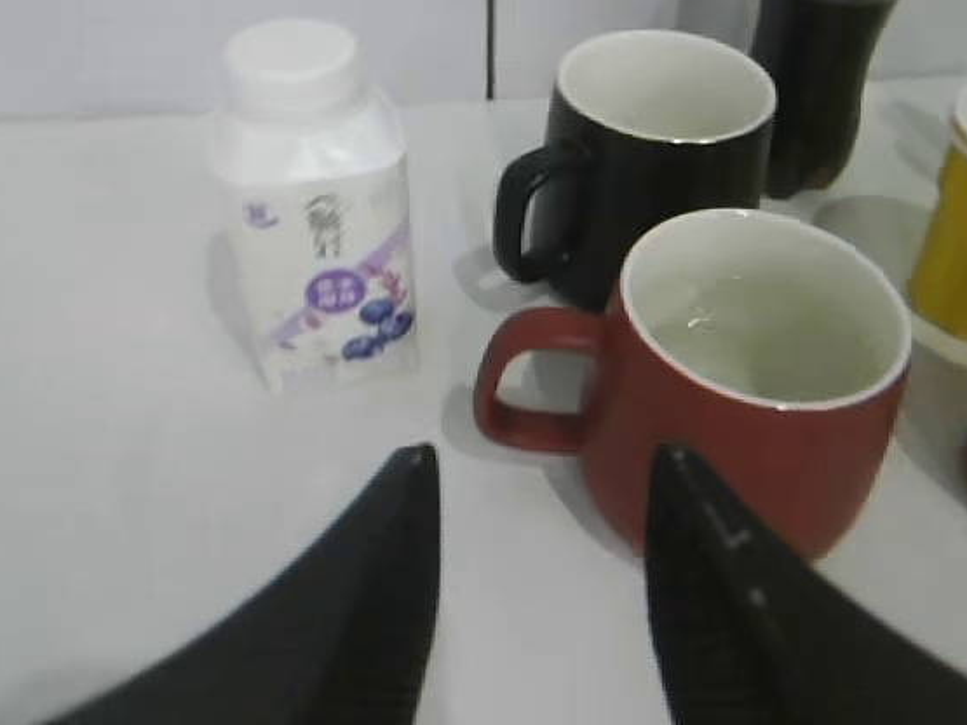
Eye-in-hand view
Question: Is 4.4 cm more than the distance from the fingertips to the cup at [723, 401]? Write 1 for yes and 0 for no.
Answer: 0

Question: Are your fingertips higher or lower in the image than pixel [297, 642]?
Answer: higher

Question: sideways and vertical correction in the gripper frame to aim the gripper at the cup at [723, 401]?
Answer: right 4.6 cm, down 2.9 cm

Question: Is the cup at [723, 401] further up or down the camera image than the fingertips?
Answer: up

